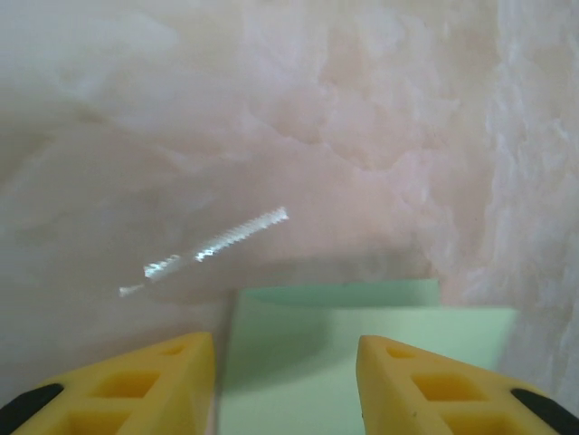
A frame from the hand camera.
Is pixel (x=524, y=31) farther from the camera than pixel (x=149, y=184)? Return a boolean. True
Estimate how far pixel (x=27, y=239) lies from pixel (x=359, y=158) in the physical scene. It comes to 10.2 cm.
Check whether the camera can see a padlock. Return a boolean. False
